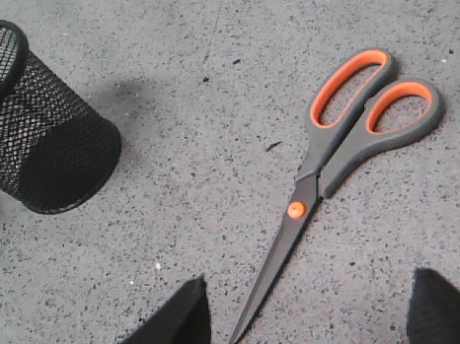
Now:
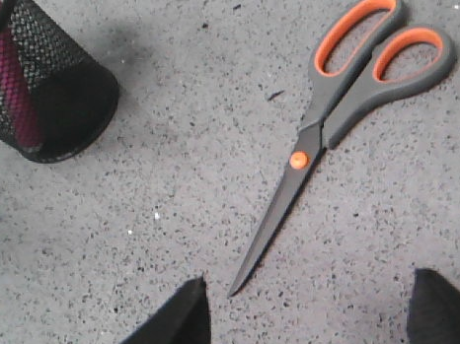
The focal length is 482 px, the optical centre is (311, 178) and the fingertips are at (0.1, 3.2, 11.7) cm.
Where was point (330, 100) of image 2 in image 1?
[325, 151]
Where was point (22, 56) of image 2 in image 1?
[29, 113]
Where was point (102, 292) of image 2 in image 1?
out of view
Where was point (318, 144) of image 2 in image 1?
[314, 193]
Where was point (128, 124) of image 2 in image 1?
[131, 175]
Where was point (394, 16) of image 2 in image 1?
[385, 70]
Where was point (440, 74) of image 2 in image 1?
[430, 125]
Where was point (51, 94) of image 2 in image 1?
[57, 148]
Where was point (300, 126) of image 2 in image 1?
[297, 176]
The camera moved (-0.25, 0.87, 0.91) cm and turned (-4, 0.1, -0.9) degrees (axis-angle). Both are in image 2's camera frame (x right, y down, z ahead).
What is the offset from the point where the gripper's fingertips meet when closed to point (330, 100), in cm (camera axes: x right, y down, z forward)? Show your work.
Same point in image 1: (325, 151)
Lens distortion: small
Without the rotation = (325, 151) rotated by (4, -0.1, 0.9) degrees = (325, 117)
Shift in y = 117 - 100 = 17 px
Pixels from centre = 117 - 178 = -61 px
Depth = (focal length * move down - pixels from centre * move ahead) / shift = (482 * 0.87 - (-61) * 0.91) / 17 = (419.34 - (-55.51)) / 17 = 474.85 / 17 = 27.9 cm
Right of the camera = (x - centre x) * depth / focal length = (330 - 311) * 27.9 / 482 = 1.1 cm
Down from the camera = (y - centre y) * depth / focal length = (100 - 178) * 27.9 / 482 = -4.5 cm
From the fingertips = (right, down, depth) - fingertips = (1.1, -4.5, 27.9) - (0.1, 3.2, 11.7) = (1.0, -7.7, 16.2) cm
Between the fingers? no
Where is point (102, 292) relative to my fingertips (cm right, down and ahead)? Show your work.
Same point in image 1: out of view, so can't triangulate
Depth: about 27.2 cm
Right of the camera: about -11.7 cm
Down from the camera: about 6.3 cm
From the fingertips = (right, down, depth) - fingertips = (-11.7, 6.3, 27.2) - (0.1, 3.2, 11.7) = (-11.8, 3.1, 15.5) cm
Between the fingers? no
